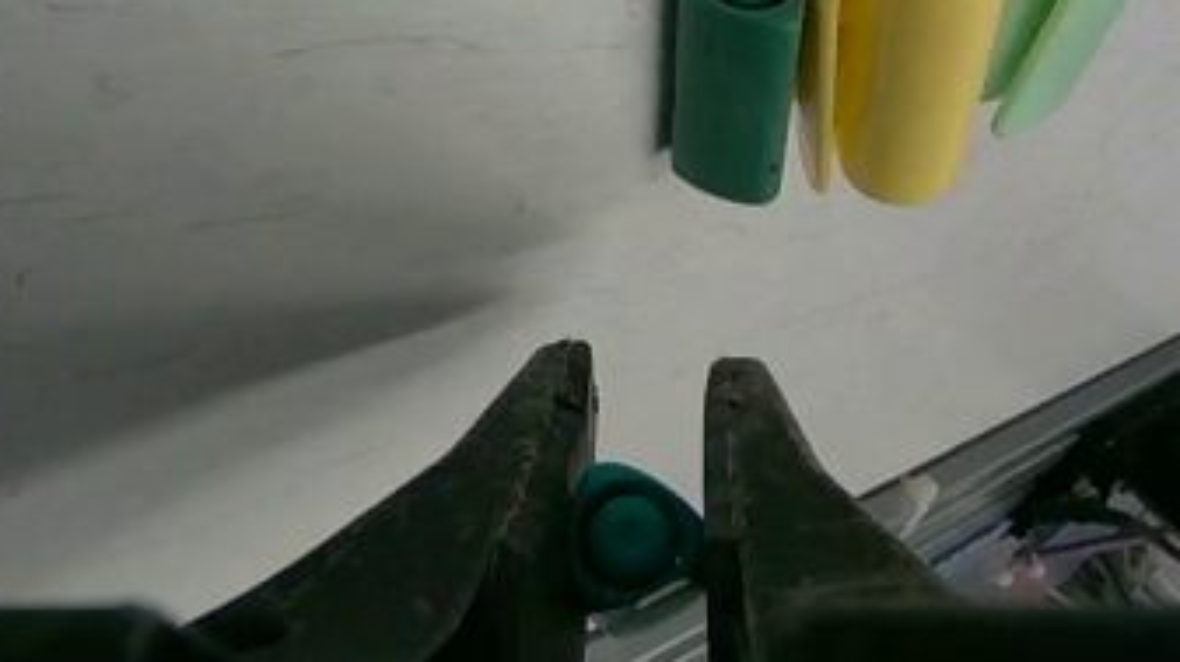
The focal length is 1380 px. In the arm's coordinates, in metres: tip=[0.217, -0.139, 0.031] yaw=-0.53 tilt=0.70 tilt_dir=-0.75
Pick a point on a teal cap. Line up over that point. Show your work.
Teal cap: pixel (635, 534)
Going straight down, the gripper lands at: (552, 267)
Offset right in the image ≈ -0.014 m (as if seen from straight overhead; perspective puts the point's pixel right of the landing spot)
Offset up in the image ≈ 0.012 m (as if seen from straight overhead; perspective puts the point's pixel below the landing spot)
Image right, in the arm's axes = (cos(yaw), sin(yaw)) = (cos(-0.53), sin(-0.53)) = (0.863, -0.506)
Image up, in the arm's axes = (-sin(yaw), cos(yaw)) = (0.506, 0.863)
Move = offset right * image right + offset up * image up = -0.014 * (0.863, -0.506) + 0.012 * (0.506, 0.863) = (-0.006, 0.017) m
New position = tip + move = (0.217, -0.139) + (-0.006, 0.017) = (0.211, -0.122) m
Length of the move = sqrt((-0.006)^2 + 0.017^2) = 0.018 m
Lined up before moving (within 0.02 m)? 0.018 < 0.02, so yes
